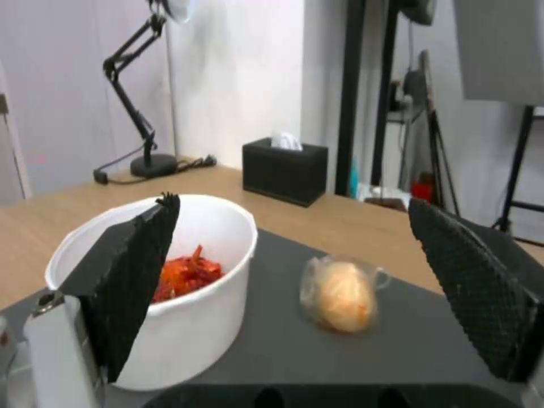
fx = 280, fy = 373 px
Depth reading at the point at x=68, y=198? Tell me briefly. About 71.8 centimetres from the camera.
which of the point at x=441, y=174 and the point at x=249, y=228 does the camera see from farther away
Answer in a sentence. The point at x=441, y=174 is the more distant one.
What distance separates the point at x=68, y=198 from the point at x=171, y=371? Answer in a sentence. It comes to 63.6 centimetres.
